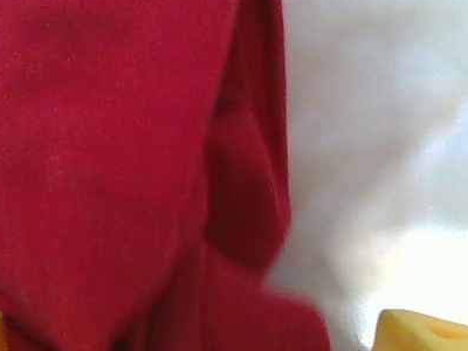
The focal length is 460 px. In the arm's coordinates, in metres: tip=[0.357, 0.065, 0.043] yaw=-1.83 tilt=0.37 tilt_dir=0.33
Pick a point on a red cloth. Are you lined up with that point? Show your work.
Red cloth: at (50, 102)
Spot straight below the gripper: (208, 295)
Offset right in the picture ≈ -0.037 m
Offset up in the picture ≈ 0.047 m
Picture right, in the arm's axes = (cos(yaw), sin(yaw)) = (cos(-1.83), sin(-1.83)) = (-0.256, -0.967)
Picture up, in the arm's axes = (-sin(yaw), cos(yaw)) = (0.967, -0.256)
Move = offset right · picture right + offset up · picture up = -0.037 · (-0.256, -0.967) + 0.047 · (0.967, -0.256) = (0.055, 0.024) m
Goal = tip + move = (0.357, 0.065) + (0.055, 0.024) = (0.412, 0.089) m
Distance to move = √(0.055² + 0.024²) = 0.060 m
Lined up (within 0.02 m)? 0.060 ≥ 0.02, so no
